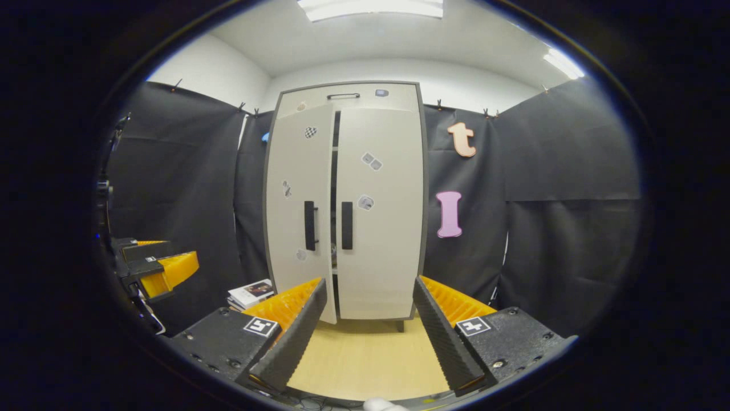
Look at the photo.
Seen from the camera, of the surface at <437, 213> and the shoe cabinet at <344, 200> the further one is the surface at <437, 213>.
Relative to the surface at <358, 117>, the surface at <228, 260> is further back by 0.411 m.
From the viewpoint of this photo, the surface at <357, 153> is 0.488 m away.
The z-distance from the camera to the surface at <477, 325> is 0.061 m.
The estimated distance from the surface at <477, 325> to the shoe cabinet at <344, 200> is 0.458 m.
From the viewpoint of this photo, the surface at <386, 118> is 0.486 m away.
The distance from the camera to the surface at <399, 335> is 0.570 m.
